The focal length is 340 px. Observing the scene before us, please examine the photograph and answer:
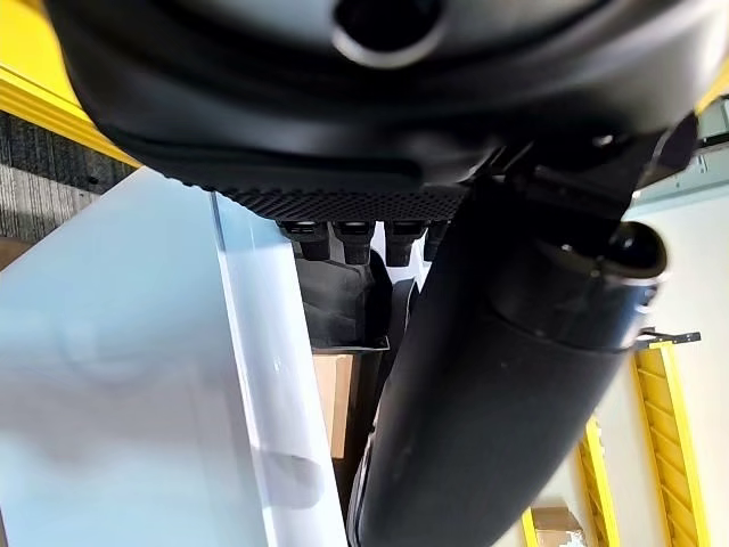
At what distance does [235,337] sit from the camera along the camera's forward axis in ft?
0.554

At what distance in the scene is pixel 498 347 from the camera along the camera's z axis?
0.203ft

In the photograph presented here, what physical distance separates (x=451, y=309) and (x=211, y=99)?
0.053m

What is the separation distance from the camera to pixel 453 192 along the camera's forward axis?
0.083m

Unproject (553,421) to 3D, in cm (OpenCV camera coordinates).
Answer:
(3.3, 2.5, 6.6)

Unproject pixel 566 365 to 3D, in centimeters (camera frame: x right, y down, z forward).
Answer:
(3.2, 1.3, 6.0)

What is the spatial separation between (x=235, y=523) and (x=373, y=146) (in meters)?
0.188

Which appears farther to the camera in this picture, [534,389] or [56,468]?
[56,468]

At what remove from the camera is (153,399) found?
188 millimetres

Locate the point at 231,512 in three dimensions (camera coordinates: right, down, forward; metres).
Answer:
(-0.073, 0.110, 0.170)

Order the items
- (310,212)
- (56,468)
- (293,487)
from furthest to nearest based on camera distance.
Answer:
(56,468), (293,487), (310,212)

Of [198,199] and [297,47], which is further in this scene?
[198,199]

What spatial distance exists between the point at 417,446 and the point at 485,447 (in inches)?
0.58

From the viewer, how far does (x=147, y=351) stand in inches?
7.34

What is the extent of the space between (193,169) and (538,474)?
9.3 centimetres

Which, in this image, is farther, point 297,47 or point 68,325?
point 68,325

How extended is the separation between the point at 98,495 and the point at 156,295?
0.432ft

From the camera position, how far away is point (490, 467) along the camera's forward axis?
2.89 inches

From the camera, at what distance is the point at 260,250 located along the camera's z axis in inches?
6.56

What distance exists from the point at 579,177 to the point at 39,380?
27.3cm

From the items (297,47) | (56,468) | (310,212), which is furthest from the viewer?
(56,468)

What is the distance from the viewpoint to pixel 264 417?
0.546 ft

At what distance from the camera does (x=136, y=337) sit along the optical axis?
187 millimetres
